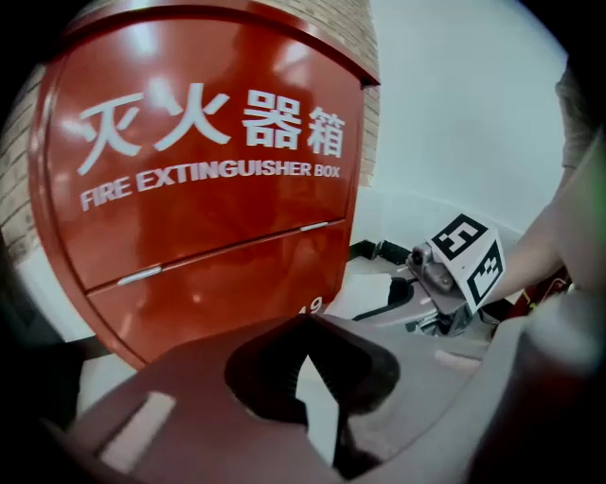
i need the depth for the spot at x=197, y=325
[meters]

~0.110 meters

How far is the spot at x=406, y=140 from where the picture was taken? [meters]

~0.469 meters

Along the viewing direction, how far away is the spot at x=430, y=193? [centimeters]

~45.7 centimeters

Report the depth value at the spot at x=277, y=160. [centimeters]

~10.6 centimeters

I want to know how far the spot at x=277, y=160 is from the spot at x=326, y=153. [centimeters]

~5.6 centimeters

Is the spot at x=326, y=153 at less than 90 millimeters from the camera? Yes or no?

no

